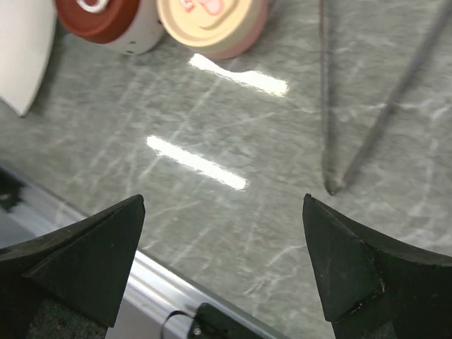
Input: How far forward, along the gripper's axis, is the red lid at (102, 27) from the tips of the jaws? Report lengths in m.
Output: Still 0.241m.
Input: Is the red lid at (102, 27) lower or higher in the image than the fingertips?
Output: In the image, the red lid at (102, 27) appears higher than the fingertips.
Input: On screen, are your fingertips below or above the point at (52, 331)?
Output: In the image, the fingertips are above the point at (52, 331).
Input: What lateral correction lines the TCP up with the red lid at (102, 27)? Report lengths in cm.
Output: Something like 14.3cm to the left.
